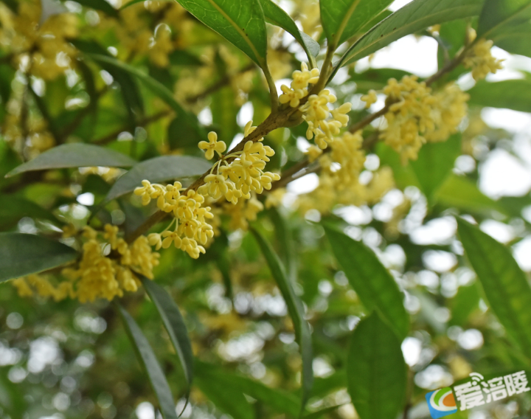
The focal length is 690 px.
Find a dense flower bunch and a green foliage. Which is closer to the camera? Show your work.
Dense flower bunch: at (99, 268), depth ≈ 25.6 cm
Green foliage: at (369, 280), depth ≈ 32.0 cm
Depths: 25.6 < 32.0
Closer to the camera: dense flower bunch
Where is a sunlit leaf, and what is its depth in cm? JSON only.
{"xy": [75, 158], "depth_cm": 24.3}
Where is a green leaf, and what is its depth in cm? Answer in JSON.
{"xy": [293, 313], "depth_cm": 27.4}
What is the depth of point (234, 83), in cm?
41.0
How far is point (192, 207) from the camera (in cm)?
22.8
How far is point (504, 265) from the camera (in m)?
0.320
